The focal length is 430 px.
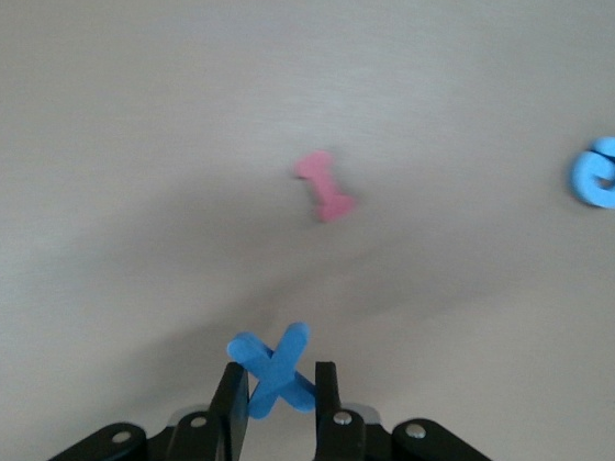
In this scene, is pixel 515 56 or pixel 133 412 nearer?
pixel 515 56

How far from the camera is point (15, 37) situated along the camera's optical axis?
18.6 cm

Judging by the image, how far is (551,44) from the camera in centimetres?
18.8

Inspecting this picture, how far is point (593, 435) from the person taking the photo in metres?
0.217

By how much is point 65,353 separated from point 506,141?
0.773 feet

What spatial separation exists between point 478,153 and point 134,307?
0.179 meters

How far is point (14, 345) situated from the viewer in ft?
0.683

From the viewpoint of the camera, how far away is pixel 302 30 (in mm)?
187

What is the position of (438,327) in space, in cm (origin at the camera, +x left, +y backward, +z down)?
(-6.4, -20.8, 4.8)

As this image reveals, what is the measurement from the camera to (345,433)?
110mm

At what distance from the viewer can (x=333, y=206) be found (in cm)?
19.6

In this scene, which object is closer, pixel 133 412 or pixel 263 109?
pixel 263 109

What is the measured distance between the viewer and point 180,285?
204 mm

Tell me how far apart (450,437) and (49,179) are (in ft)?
0.639

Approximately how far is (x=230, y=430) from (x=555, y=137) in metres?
0.185

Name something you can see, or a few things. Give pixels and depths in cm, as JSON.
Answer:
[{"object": "curled blue letter", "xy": [611, 173], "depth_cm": 19.2}]

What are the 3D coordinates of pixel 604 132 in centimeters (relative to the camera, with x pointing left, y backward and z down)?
(-13.8, -19.4, -4.6)
